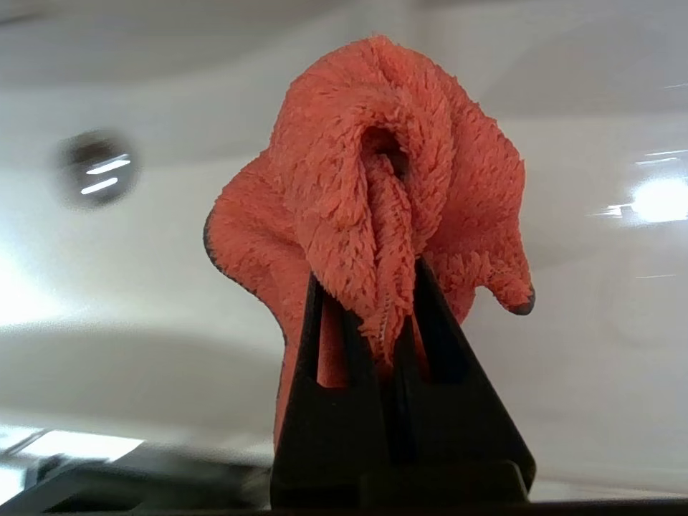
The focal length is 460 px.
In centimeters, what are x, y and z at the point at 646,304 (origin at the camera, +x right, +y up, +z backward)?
(19.9, -3.0, -30.2)

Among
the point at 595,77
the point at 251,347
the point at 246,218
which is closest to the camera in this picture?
the point at 246,218

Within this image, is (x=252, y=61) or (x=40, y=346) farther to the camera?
(x=40, y=346)

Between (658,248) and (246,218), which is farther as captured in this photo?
(658,248)

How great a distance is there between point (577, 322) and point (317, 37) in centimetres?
26.9

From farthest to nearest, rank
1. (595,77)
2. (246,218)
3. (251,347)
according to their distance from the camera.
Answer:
(251,347), (595,77), (246,218)

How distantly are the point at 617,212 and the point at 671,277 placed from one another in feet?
0.178

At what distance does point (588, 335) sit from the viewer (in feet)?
1.025

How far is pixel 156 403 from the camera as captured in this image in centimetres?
43.6

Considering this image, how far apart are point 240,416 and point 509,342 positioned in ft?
0.788

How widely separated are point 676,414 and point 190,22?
0.443 metres

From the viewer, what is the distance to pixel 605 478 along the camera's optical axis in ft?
1.052

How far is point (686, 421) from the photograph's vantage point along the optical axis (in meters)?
0.304

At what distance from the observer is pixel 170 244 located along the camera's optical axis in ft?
1.433

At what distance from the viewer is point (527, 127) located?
1.000 feet

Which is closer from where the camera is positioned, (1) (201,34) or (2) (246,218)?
(2) (246,218)

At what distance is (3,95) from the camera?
1.458ft

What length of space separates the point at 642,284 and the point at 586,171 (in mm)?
83

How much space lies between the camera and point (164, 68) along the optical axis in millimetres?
391

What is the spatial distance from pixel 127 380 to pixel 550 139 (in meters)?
0.431

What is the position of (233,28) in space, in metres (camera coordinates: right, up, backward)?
(-0.082, 0.170, -0.337)

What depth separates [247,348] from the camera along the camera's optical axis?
40.7 cm

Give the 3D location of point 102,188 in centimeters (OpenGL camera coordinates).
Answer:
(-24.4, 7.0, -45.4)
